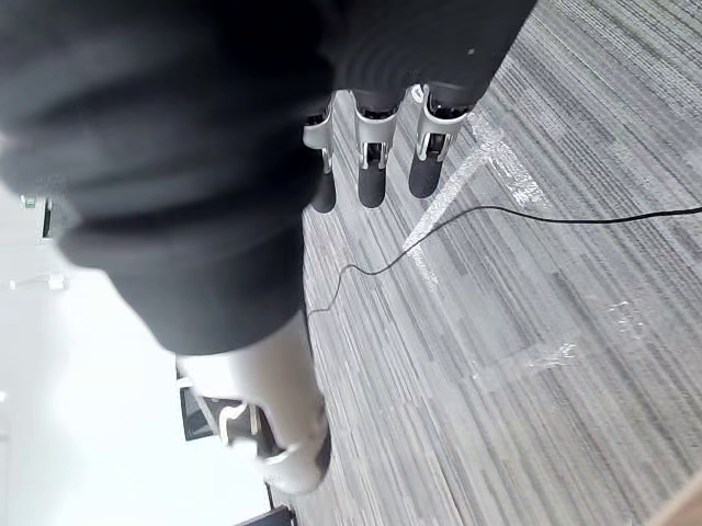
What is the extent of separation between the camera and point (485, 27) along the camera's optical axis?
64 mm

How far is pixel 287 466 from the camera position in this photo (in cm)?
13.8

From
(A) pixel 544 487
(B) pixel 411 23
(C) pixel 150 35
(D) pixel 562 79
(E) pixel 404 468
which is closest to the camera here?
(C) pixel 150 35

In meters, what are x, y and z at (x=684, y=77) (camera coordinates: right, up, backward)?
(0.514, 0.300, -0.476)

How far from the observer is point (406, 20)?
6.1 cm

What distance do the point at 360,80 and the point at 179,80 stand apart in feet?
0.140

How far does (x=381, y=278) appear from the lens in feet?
4.247

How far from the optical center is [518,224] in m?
0.748

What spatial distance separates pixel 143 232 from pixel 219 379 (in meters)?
0.038

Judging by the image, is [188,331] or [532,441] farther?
[532,441]

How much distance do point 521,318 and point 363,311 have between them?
30.17 inches

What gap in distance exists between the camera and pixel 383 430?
1424 mm

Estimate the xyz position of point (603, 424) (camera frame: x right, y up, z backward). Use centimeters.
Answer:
(50.5, -28.5, -63.3)

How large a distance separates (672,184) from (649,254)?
0.373 feet

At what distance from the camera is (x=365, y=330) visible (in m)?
1.458

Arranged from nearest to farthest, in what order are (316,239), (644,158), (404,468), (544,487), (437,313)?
(644,158)
(544,487)
(437,313)
(404,468)
(316,239)

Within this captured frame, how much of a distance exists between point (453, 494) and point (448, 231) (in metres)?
0.835

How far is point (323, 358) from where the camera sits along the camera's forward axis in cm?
200.1

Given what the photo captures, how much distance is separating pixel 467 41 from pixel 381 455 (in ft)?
5.367

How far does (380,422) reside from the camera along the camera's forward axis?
1.436 meters

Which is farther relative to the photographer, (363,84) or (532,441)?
(532,441)

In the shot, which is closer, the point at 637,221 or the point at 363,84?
the point at 363,84

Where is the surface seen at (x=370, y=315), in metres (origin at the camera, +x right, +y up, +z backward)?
(0.121, -0.164, -1.410)
